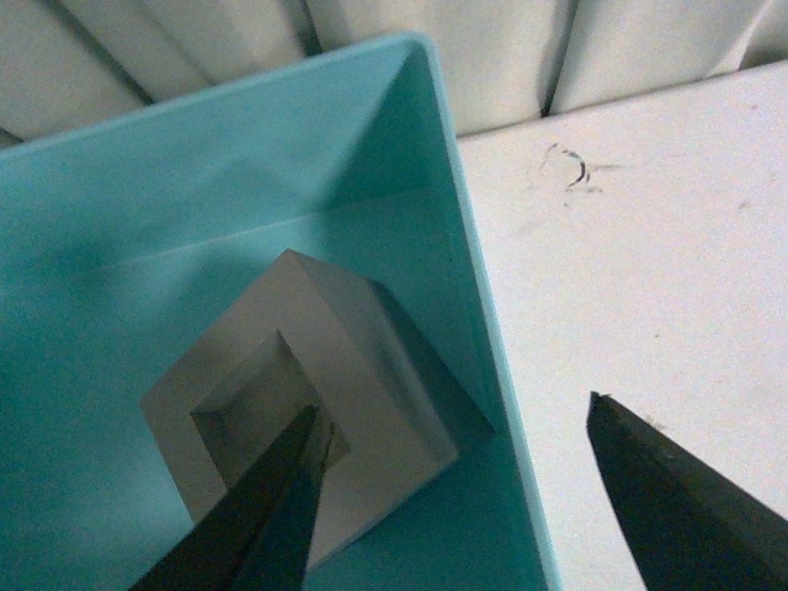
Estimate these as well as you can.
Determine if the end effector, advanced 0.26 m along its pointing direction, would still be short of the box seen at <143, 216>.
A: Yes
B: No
B

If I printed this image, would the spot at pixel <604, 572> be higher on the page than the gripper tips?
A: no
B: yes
A

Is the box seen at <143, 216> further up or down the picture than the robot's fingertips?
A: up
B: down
A

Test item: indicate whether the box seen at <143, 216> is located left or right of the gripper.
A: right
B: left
B

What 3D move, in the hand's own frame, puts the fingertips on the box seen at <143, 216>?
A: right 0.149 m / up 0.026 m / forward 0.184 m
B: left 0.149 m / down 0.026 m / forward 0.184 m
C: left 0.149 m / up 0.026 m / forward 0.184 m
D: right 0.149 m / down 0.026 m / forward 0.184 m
B

